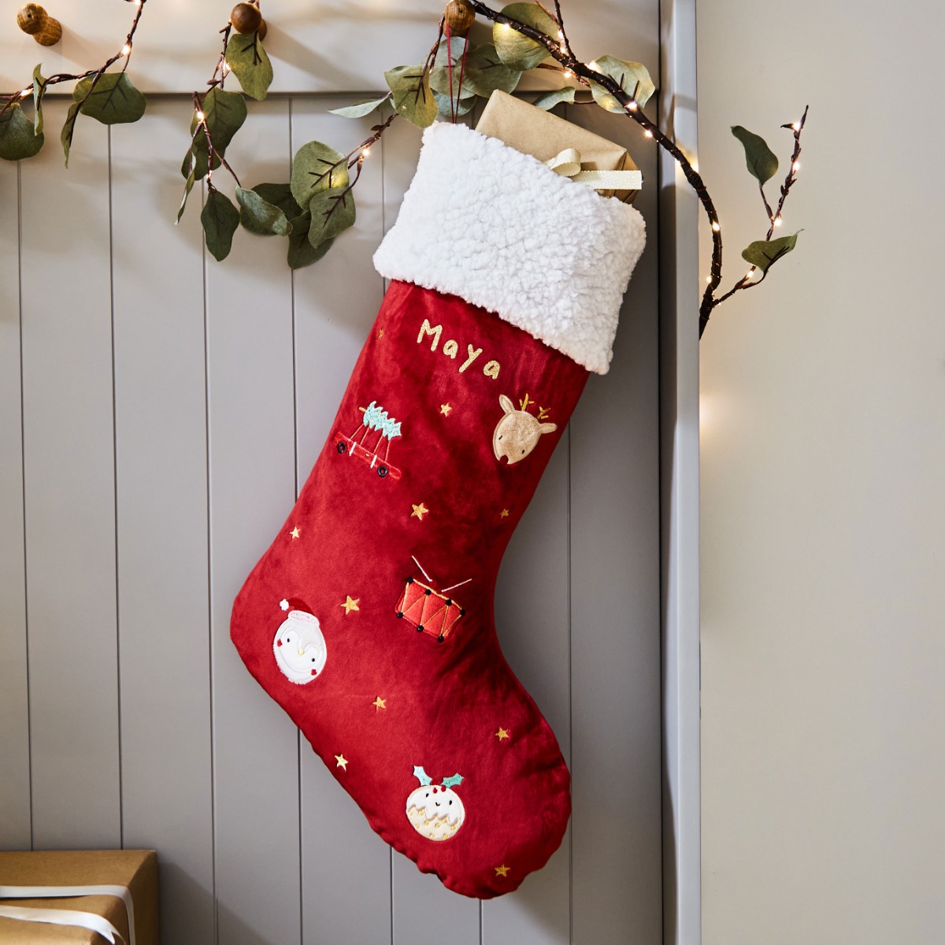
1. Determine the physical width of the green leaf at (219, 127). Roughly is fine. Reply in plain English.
The width across the green leaf at (219, 127) works out to 35 mm.
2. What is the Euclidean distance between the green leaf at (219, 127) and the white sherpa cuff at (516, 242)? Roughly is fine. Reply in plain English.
The distance separating the green leaf at (219, 127) and the white sherpa cuff at (516, 242) is roughly 254 mm.
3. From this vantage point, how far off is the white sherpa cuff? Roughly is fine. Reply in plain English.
From the lens, the white sherpa cuff is about 696 mm away.
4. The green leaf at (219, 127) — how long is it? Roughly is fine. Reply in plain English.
In real life, the green leaf at (219, 127) is about 73 mm long.
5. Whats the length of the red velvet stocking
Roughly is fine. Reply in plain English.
The length of the red velvet stocking is about 537 mm.
